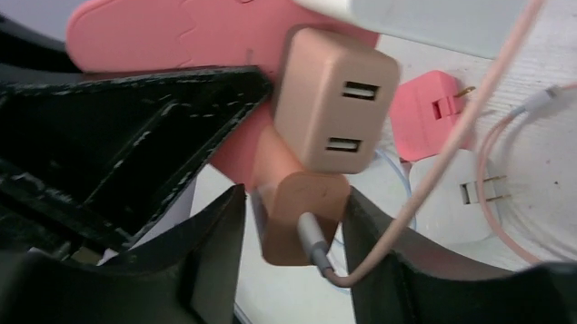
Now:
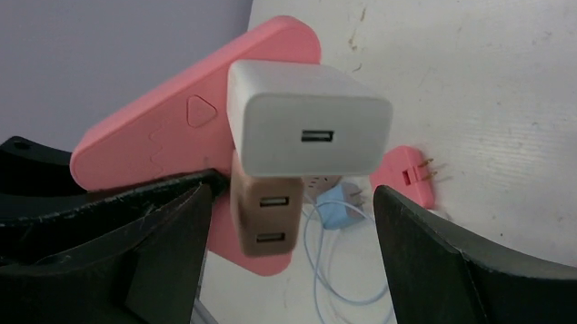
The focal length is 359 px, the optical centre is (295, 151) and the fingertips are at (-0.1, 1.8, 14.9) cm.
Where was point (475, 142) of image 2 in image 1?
[533, 66]
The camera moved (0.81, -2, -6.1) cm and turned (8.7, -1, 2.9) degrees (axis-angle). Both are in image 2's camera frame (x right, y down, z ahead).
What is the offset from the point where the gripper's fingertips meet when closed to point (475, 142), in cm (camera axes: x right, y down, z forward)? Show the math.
Same point in image 1: (533, 66)
Lens distortion: small
Without the rotation = (533, 66) rotated by (-8.7, 1, -2.9) degrees = (532, 110)
Parallax in x = 532 − 475 = 57 px
Pixels from centre = 532 − 295 = 237 px
Depth = (focal length × move right − pixels from centre × move ahead) / parallax = (359 × 0.81 − 237 × (-6.1)) / 57 = (290.79 − (-1445.7)) / 57 = 1736.49 / 57 = 30.5 cm
Right of the camera ≈ 15.5 cm
Down from the camera ≈ -0.8 cm
Offset = (right, down, depth) − fingertips = (15.5, -0.8, 30.5) − (-0.1, 1.8, 14.9) = (15.6, -2.6, 15.6) cm
If I closed now, would that point be between the fingertips? no
